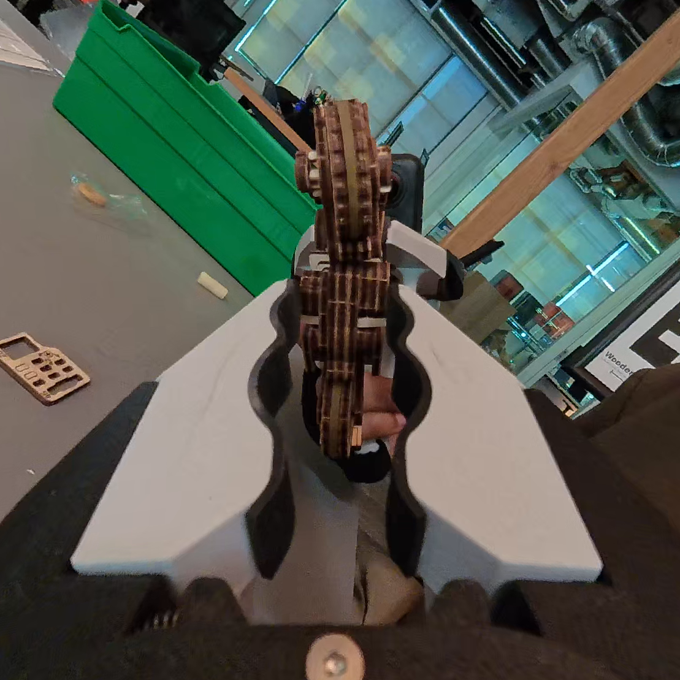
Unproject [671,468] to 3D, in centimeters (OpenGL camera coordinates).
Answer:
(19.0, -7.3, -28.2)

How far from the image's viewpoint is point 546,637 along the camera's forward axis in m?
0.057

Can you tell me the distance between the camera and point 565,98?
13.212 ft

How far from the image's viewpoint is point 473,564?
0.215 ft

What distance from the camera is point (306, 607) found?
231mm

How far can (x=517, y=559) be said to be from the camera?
0.065 metres

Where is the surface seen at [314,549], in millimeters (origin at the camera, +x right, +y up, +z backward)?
(-13, -111, -265)

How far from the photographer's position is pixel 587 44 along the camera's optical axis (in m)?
3.554

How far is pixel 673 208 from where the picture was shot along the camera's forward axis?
3874mm

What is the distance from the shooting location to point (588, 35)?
348.7cm

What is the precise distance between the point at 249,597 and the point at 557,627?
180 mm

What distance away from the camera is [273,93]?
1.848 metres

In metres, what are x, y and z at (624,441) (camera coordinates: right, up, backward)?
(0.186, -0.066, -0.322)
